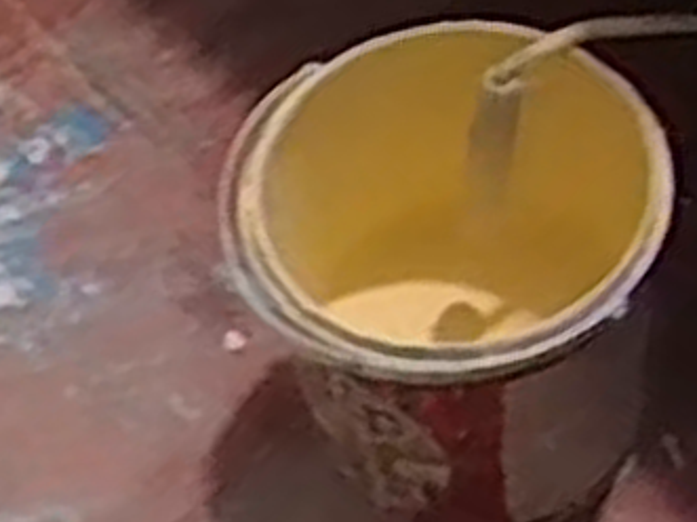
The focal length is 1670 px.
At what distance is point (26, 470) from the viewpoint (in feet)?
2.838

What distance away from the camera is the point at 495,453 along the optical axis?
2.413 feet

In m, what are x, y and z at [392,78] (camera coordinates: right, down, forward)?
(0.021, -0.086, 0.787)

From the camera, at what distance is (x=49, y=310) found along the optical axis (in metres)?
0.916

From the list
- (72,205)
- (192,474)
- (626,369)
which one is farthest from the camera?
(72,205)

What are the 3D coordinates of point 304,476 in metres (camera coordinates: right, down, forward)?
(-0.021, 0.105, 0.814)

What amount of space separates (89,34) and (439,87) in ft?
0.999

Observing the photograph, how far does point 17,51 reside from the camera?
101.6 cm

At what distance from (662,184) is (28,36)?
1.535 ft

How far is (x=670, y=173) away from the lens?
2.341 ft

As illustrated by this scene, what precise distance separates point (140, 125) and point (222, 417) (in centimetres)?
20.5

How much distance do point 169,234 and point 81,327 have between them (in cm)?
6.9

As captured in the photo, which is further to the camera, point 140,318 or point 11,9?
point 11,9

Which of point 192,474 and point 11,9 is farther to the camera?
point 11,9

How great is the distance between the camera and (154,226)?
0.928m

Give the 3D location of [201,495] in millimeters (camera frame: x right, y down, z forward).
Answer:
(-73, 116, 833)

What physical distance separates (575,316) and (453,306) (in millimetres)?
178

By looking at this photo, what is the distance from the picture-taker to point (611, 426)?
75.8cm

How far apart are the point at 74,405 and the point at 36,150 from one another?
0.175 metres

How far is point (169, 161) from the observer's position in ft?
3.124

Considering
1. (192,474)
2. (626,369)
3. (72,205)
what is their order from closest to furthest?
1. (626,369)
2. (192,474)
3. (72,205)

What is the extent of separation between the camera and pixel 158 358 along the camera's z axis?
2.906ft
